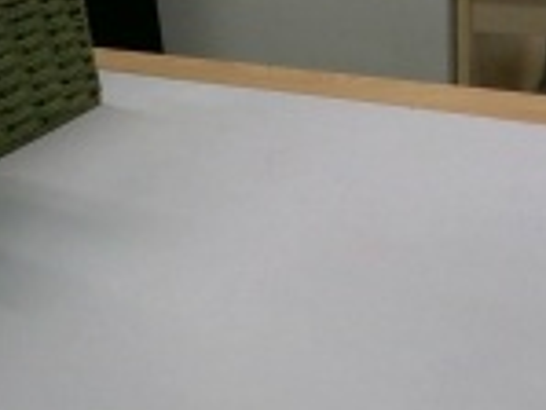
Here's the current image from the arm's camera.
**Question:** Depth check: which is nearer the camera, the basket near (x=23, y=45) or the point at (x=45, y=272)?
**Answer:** The point at (x=45, y=272)

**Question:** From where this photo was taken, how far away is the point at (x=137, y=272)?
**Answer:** 14.6 in

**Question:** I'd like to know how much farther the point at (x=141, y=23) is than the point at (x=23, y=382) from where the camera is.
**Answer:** 54.1 in

